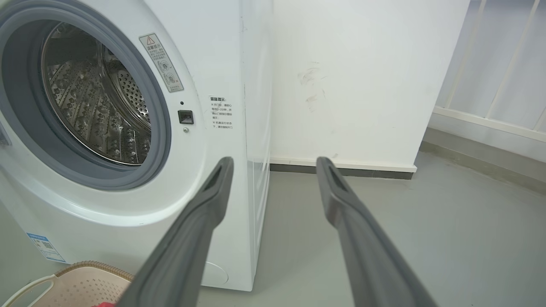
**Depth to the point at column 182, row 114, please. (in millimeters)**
337 millimeters

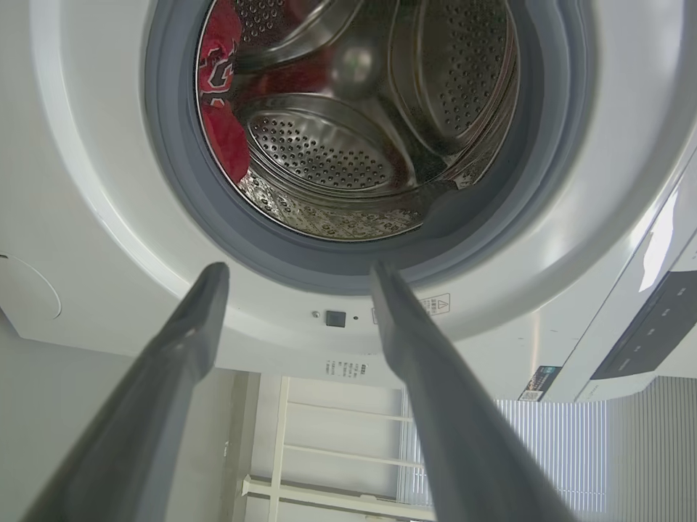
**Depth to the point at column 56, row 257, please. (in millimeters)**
359 millimeters

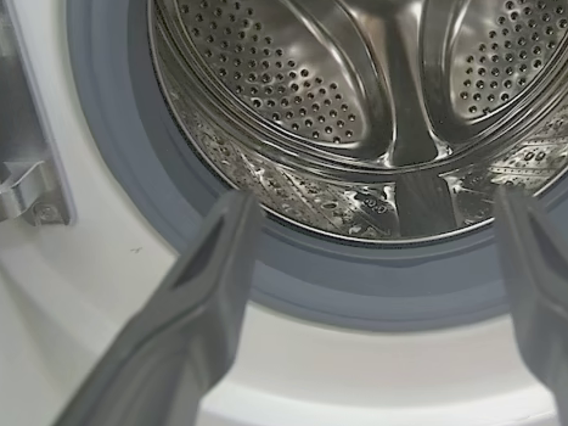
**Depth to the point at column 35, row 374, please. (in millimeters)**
418 millimeters

